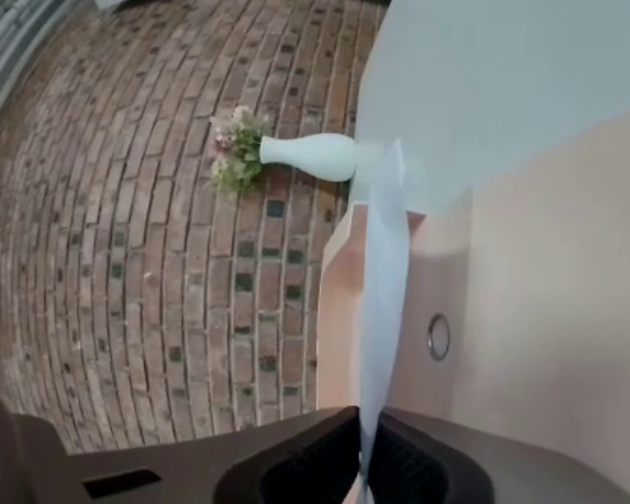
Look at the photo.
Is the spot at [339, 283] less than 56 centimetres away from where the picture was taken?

yes

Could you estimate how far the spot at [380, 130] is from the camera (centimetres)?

35.8 centimetres

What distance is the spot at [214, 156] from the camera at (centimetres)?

61.3 centimetres

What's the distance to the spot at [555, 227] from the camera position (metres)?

0.063 metres

